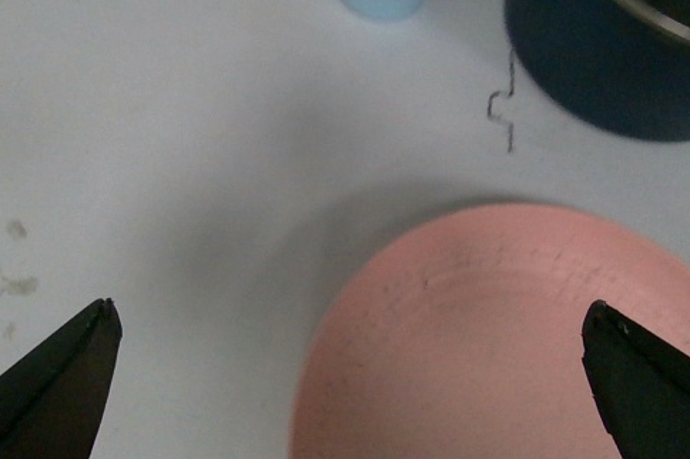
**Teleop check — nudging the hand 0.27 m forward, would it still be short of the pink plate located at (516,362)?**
No.

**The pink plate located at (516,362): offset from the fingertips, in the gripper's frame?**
Right: 0.102 m, down: 0.142 m and forward: 0.116 m.

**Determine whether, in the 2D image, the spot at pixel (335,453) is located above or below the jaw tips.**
Below.

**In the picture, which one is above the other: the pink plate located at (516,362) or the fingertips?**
The fingertips.

